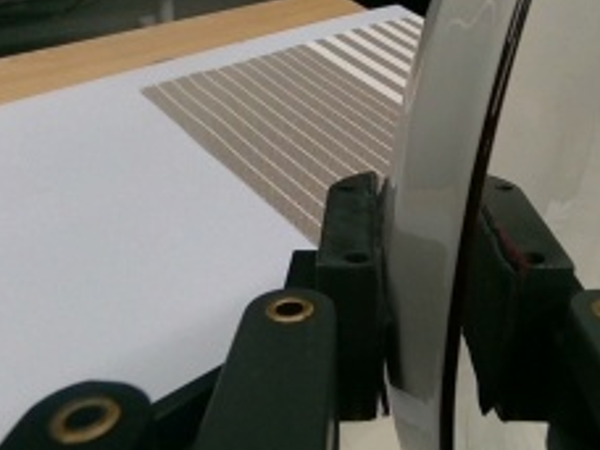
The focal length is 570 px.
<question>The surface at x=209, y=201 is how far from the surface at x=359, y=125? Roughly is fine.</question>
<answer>Roughly 0.13 m.</answer>
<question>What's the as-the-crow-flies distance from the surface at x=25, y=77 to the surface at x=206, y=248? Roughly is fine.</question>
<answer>They're about 0.23 m apart.</answer>
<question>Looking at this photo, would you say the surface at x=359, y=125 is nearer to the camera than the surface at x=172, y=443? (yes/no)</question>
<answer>No</answer>
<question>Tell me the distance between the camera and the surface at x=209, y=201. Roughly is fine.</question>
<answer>Roughly 0.34 m.</answer>
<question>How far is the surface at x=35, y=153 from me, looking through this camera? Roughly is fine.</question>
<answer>Roughly 0.36 m.</answer>
